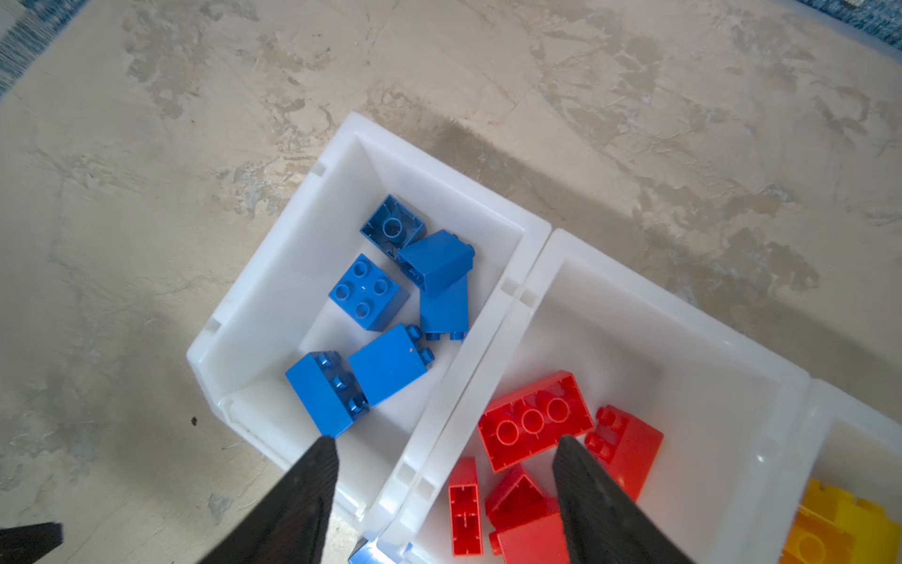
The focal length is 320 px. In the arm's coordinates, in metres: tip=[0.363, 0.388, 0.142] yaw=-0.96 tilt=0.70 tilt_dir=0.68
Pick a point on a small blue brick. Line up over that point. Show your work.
Small blue brick: at (368, 294)
Where the gripper would land: (449, 426)
Error right in the picture ≈ -0.049 m
Error up in the picture ≈ 0.062 m
Picture right, in the arm's axes = (cos(yaw), sin(yaw)) = (cos(-0.96), sin(-0.96)) = (0.574, -0.819)
Picture up, in the arm's axes = (-sin(yaw), cos(yaw)) = (0.819, 0.574)
Move = error right · picture right + error up · picture up = -0.049 · (0.574, -0.819) + 0.062 · (0.819, 0.574) = (0.023, 0.076) m
Target = tip + move = (0.363, 0.388) + (0.023, 0.076) = (0.386, 0.464) m
Distance to move = √(0.023² + 0.076²) = 0.079 m
Lined up before moving (within 0.02 m)? 0.079 ≥ 0.02, so no
